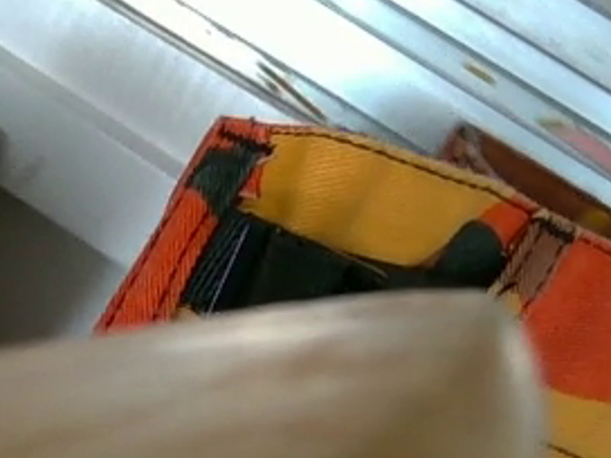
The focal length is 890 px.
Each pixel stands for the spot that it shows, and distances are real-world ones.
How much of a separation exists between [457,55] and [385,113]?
0.084ft

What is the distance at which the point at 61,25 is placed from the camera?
9.86 inches

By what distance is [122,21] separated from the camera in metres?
0.249

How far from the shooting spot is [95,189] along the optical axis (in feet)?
0.780

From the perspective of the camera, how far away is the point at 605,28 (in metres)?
0.259

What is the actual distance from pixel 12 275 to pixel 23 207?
0.071 ft

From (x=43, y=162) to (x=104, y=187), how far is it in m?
0.019

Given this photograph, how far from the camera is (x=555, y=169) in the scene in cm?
26.4

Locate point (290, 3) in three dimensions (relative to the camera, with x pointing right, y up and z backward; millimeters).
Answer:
(-5, 65, -262)

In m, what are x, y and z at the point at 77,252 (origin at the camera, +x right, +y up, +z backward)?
(-0.068, -0.007, -0.259)

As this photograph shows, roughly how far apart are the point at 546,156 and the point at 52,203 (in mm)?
139

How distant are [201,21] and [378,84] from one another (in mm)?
55

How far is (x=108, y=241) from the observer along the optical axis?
24.0cm

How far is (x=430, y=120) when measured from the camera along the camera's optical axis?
26.2 cm

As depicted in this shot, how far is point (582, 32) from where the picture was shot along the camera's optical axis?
0.852 feet

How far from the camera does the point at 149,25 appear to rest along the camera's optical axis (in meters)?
0.256

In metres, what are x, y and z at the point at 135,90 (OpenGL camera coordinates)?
(-0.049, 0.039, -0.251)
